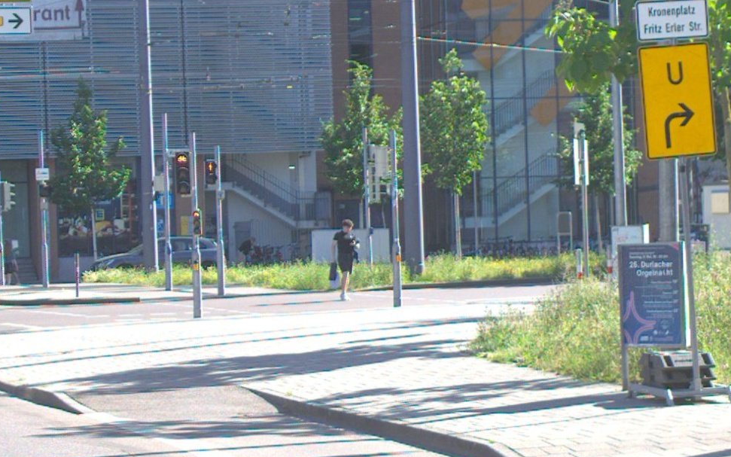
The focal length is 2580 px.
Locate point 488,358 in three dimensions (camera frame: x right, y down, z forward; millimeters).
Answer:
(1315, 1377, 27534)

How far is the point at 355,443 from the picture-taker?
19.8 metres

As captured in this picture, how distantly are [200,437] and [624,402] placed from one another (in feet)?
11.7

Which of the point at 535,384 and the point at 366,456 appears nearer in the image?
the point at 366,456

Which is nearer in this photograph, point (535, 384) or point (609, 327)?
point (535, 384)

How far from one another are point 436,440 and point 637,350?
5.41 m

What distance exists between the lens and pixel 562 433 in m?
18.8

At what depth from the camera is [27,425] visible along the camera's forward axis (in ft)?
72.1

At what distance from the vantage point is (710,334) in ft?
70.6

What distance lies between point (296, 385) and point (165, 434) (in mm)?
4984

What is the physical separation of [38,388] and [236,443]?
8.52m

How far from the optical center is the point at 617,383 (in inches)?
913

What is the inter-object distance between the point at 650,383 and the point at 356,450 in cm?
439

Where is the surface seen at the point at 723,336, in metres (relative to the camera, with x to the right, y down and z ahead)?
(3.23, 0.97, 23.45)

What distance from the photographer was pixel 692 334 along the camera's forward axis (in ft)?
72.0

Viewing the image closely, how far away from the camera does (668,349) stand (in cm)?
2204

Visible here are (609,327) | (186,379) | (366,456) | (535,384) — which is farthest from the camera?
(609,327)

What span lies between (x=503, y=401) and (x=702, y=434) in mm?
4078

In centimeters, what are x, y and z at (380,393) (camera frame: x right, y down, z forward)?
(14, 152, 2396)

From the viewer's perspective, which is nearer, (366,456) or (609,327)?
(366,456)

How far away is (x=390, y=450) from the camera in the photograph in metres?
19.0

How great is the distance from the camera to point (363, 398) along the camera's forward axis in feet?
77.6

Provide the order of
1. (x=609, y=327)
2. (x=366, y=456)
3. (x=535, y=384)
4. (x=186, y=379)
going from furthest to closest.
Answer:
(x=609, y=327)
(x=186, y=379)
(x=535, y=384)
(x=366, y=456)
